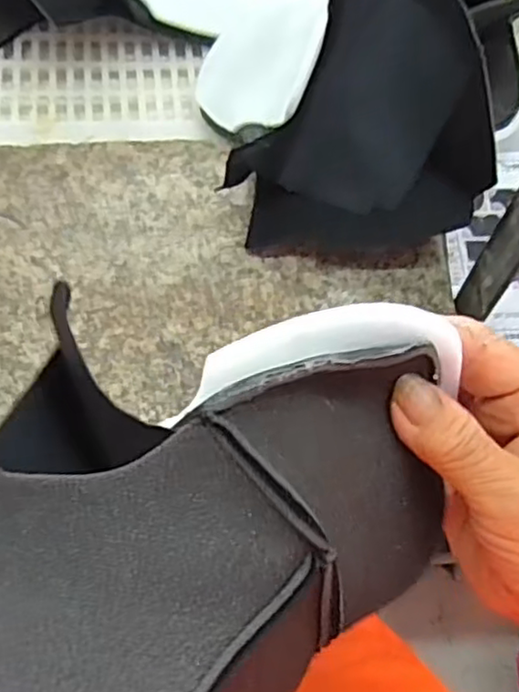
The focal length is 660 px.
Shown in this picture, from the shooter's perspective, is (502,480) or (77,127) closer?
(502,480)

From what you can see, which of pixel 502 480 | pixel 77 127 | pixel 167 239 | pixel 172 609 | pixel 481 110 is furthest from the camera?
pixel 77 127

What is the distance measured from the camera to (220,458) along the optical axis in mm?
189

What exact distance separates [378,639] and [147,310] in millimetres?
342

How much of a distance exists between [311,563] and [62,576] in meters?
0.071

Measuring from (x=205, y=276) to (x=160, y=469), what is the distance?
29.4cm

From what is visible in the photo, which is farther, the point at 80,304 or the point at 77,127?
the point at 77,127

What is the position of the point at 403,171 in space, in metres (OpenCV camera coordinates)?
(0.091, -0.104, 0.453)

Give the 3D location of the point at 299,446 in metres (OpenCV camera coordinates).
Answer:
(0.012, 0.031, 0.194)

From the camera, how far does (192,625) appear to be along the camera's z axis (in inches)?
6.67

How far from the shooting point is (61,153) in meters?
0.514

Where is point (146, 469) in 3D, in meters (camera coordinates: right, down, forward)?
(-0.033, 0.037, 0.190)

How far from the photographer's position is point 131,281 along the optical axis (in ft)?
1.530

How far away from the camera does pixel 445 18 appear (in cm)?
43.9

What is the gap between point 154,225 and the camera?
489 mm

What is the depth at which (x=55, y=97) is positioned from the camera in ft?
1.832

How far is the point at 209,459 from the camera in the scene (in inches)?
7.47

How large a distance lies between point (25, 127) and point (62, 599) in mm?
444

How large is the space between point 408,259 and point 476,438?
0.292 metres

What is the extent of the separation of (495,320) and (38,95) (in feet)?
1.267

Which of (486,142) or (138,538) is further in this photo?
(486,142)

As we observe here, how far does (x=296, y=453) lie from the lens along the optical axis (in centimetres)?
19.3

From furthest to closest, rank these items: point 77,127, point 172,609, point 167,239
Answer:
point 77,127
point 167,239
point 172,609
